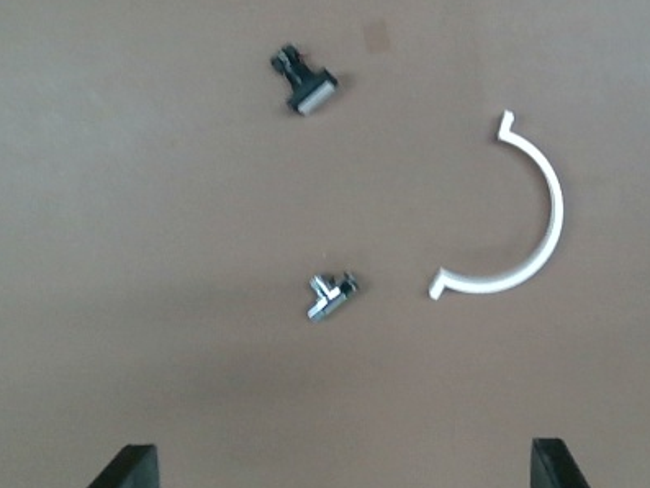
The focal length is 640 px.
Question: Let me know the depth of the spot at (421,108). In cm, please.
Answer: 61.3 cm.

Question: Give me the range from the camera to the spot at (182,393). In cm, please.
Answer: 70.6 cm.

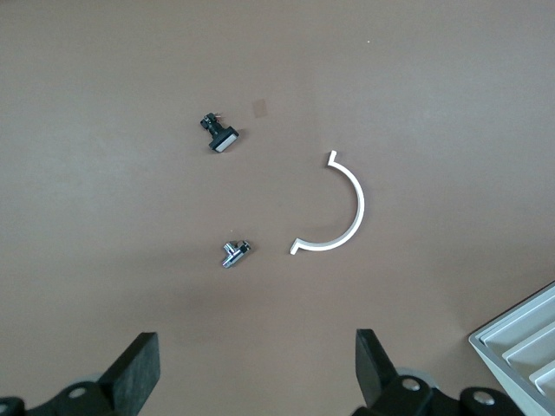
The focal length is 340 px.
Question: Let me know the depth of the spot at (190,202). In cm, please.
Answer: 61.3 cm.

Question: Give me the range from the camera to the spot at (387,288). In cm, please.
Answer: 61.1 cm.

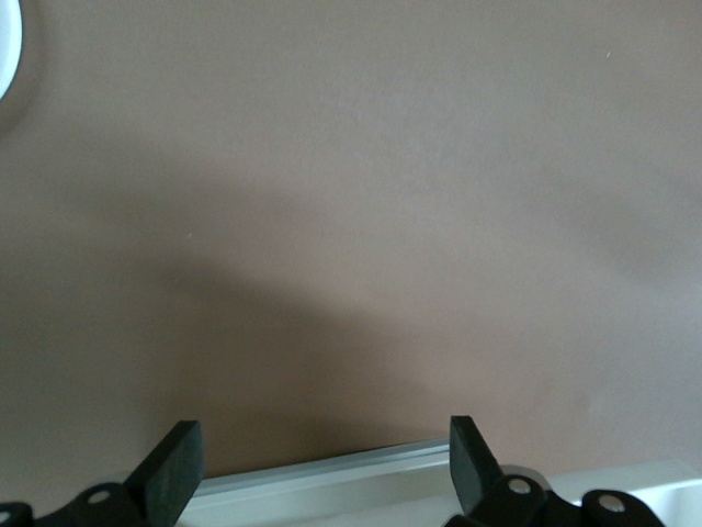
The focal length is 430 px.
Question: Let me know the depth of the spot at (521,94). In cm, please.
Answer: 30.8 cm.

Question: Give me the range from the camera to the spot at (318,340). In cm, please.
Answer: 33.8 cm.

